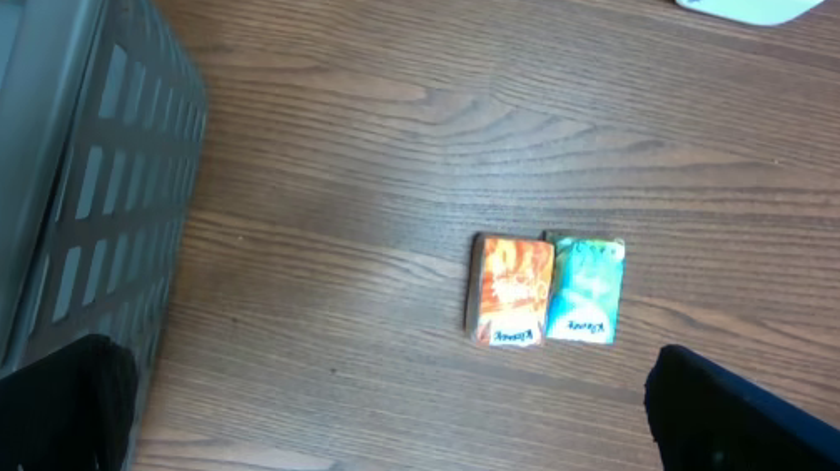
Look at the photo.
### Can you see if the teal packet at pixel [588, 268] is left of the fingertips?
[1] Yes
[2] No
2

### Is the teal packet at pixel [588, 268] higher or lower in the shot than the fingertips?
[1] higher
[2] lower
1

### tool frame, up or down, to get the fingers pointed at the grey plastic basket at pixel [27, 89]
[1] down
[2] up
2

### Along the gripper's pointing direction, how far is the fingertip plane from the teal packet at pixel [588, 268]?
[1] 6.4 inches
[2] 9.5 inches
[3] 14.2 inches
2

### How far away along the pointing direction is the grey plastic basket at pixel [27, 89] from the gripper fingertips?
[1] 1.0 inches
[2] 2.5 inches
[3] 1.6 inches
3

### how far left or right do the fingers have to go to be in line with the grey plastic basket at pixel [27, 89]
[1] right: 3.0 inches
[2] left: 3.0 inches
2

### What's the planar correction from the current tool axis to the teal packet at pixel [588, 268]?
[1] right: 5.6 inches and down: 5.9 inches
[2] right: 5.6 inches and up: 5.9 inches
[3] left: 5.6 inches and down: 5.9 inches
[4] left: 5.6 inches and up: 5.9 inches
1

